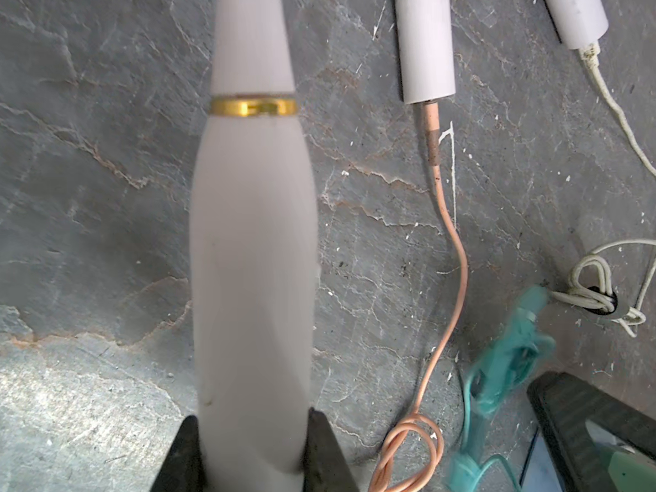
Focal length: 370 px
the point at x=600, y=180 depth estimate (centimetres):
37.6
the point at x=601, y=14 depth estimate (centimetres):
28.1
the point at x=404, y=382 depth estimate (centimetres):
24.8
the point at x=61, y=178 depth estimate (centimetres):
11.3
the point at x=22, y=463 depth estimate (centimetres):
11.7
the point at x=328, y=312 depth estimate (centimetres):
20.0
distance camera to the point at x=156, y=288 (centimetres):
14.0
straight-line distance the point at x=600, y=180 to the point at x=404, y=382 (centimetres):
26.3
